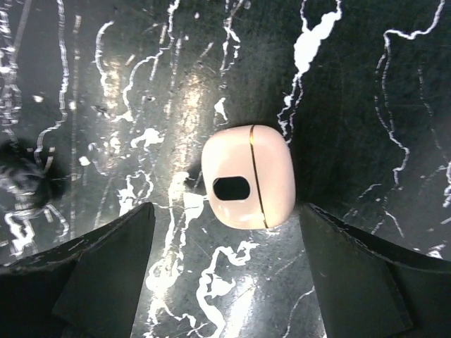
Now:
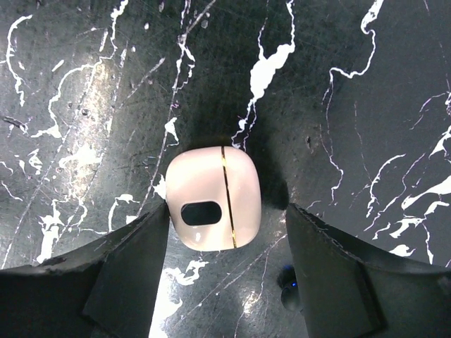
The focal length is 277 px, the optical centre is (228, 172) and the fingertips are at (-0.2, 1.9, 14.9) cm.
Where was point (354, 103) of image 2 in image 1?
[418, 68]
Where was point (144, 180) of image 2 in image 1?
[197, 159]
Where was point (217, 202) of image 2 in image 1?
[245, 177]
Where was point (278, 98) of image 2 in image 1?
[325, 70]
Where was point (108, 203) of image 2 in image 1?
[169, 180]
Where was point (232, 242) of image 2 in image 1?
[263, 220]
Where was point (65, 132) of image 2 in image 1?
[135, 116]
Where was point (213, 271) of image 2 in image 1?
[264, 254]
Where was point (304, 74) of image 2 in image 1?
[353, 42]
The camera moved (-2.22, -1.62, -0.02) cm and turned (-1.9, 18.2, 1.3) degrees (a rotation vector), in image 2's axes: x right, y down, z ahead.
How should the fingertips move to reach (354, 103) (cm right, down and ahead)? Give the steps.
Same point in image 1: (418, 68)
Lens distortion: small
With the camera's turn undone = (418, 68) rotated by (1.9, -18.2, -1.3) degrees = (308, 70)
Shift in x = 308 − 354 = -46 px
Pixels from centre = 308 − 228 = 80 px
Depth = (focal length × move right − pixels from centre × move ahead) ÷ shift = (277 × (-2.22) − 80 × (-0.02)) ÷ (-46) = (-614.94 − (-1.6)) ÷ (-46) = -613.34 ÷ (-46) = 13.3 cm
Right of the camera = (x − centre x) × depth ÷ focal length = (354 − 228) × 13.3 ÷ 277 = 6.0 cm
Down from the camera = (y − centre y) × depth ÷ focal length = (103 − 172) × 13.3 ÷ 277 = -3.3 cm
Offset = (right, down, depth) − fingertips = (6.0, -3.3, 13.3) − (-0.2, 1.9, 14.9) = (6.2, -5.2, -1.6) cm
Would closing now pinch that exact spot? no
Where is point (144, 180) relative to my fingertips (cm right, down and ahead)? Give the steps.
Same point in image 1: (197, 159)
Lens distortion: small
With the camera's turn undone = (197, 159) rotated by (1.9, -18.2, -1.3) degrees = (101, 150)
Shift in x = 101 − 144 = -43 px
Pixels from centre = 101 − 228 = -127 px
Depth = (focal length × move right − pixels from centre × move ahead) ÷ shift = (277 × (-2.22) − (-127) × (-0.02)) ÷ (-43) = (-614.94 − 2.54) ÷ (-43) = -617.48 ÷ (-43) = 14.4 cm
Right of the camera = (x − centre x) × depth ÷ focal length = (144 − 228) × 14.4 ÷ 277 = -4.4 cm
Down from the camera = (y − centre y) × depth ÷ focal length = (180 − 172) × 14.4 ÷ 277 = 0.4 cm
Offset = (right, down, depth) − fingertips = (-4.4, 0.4, 14.4) − (-0.2, 1.9, 14.9) = (-4.2, -1.5, -0.5) cm
Would closing now pinch that exact spot? maybe
